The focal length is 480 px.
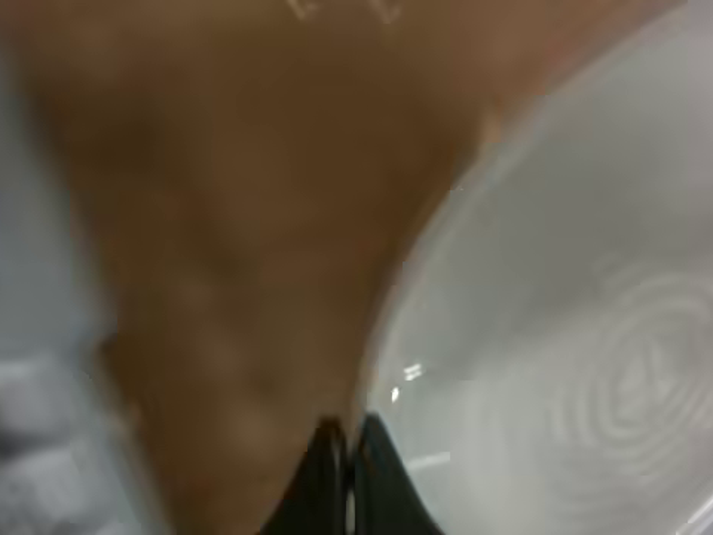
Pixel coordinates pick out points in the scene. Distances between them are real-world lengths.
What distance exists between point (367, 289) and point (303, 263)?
0.033 metres

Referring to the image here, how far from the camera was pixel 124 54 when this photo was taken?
0.221 m

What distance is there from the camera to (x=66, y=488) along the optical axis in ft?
0.719

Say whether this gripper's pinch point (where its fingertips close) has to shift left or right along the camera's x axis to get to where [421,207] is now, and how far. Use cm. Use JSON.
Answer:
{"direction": "right", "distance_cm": 3.1}

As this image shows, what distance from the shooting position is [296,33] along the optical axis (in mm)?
220

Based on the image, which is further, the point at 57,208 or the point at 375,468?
the point at 57,208

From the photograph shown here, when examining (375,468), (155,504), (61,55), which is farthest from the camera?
(155,504)

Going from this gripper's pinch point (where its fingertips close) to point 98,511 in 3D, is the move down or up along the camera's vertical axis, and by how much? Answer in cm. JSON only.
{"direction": "down", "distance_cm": 8.6}

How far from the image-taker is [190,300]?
0.770 feet

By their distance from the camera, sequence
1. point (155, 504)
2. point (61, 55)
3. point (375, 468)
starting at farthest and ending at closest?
1. point (155, 504)
2. point (61, 55)
3. point (375, 468)

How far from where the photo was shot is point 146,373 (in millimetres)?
239

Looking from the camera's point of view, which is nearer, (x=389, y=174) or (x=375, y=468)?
(x=375, y=468)

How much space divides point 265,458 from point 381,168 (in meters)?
0.155

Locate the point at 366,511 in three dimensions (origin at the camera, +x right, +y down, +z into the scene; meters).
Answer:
(0.001, 0.031, 0.060)

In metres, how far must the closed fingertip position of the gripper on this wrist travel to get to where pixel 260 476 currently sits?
0.172

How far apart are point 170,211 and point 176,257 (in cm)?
2.2

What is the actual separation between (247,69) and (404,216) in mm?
99

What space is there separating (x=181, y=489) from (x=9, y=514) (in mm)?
75

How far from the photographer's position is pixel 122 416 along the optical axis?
0.242 m

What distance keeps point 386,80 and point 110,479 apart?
0.239 metres

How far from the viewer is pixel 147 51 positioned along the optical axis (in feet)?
0.725

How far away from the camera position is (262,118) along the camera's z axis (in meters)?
0.224

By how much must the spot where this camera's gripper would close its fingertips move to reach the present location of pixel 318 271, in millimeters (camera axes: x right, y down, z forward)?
(-17, -32, 137)

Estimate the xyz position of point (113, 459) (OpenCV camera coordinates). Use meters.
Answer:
(-0.124, 0.098, 0.244)

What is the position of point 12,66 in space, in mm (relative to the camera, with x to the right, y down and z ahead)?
(-161, -94, 224)

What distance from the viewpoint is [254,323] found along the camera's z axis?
0.235 meters
